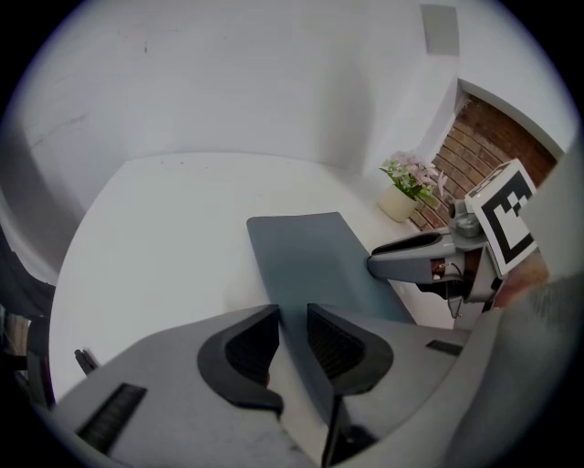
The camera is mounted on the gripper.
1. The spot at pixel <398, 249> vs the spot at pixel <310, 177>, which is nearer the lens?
the spot at pixel <398, 249>
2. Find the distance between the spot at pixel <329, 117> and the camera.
roughly 14.3 inches
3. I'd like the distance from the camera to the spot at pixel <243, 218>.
roughly 7.1 inches
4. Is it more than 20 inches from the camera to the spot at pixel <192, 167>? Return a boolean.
false
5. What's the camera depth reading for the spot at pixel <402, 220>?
roughly 13.9 inches
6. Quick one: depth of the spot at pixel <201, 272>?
roughly 4.6 inches
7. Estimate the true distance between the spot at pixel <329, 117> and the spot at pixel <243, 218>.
roughly 17.5 inches
